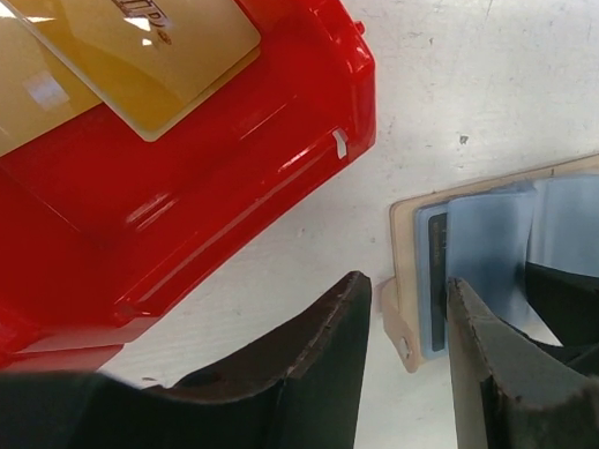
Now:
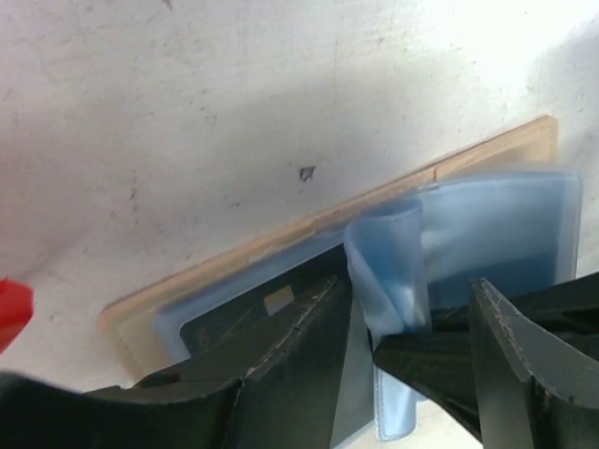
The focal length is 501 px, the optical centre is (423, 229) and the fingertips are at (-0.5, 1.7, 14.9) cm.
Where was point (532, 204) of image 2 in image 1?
out of view
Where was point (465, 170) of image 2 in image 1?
[569, 172]
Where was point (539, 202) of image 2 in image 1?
out of view
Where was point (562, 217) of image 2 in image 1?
out of view
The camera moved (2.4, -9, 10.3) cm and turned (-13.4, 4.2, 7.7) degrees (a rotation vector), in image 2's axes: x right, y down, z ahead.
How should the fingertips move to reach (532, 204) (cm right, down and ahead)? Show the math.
In image 1: out of view, so can't triangulate
Estimated depth ≈ 18.1 cm
Right of the camera = (x − centre x) × depth / focal length = (532 − 423) × 18.1 / 501 = 3.9 cm
Down from the camera = (y − centre y) × depth / focal length = (204 − 229) × 18.1 / 501 = -0.9 cm
Offset = (right, down, depth) − fingertips = (3.9, -0.9, 18.1) − (-0.5, 1.7, 14.9) = (4.4, -2.6, 3.2) cm
If I closed now, would that point be between the fingertips? no
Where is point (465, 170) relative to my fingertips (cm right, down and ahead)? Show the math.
In image 1: (569, 172)
Lens distortion: small
Corrected for the turn = (569, 172) rotated by (13.4, -4.2, -7.7) degrees = (520, 32)
Shift in y = 32 − 170 = -138 px
Pixels from centre = 32 − 229 = -197 px
Depth = (focal length × move down − pixels from centre × move ahead) / shift = (501 × (-9) − (-197) × 10.3) / (-138) = (-4509 − (-2029.1)) / (-138) = -2479.9 / (-138) = 18.0 cm
Right of the camera = (x − centre x) × depth / focal length = (465 − 423) × 18.0 / 501 = 1.5 cm
Down from the camera = (y − centre y) × depth / focal length = (170 − 229) × 18.0 / 501 = -2.1 cm
Offset = (right, down, depth) − fingertips = (1.5, -2.1, 18.0) − (-0.5, 1.7, 14.9) = (2.0, -3.8, 3.1) cm
If I closed now, would that point be between the fingertips? no
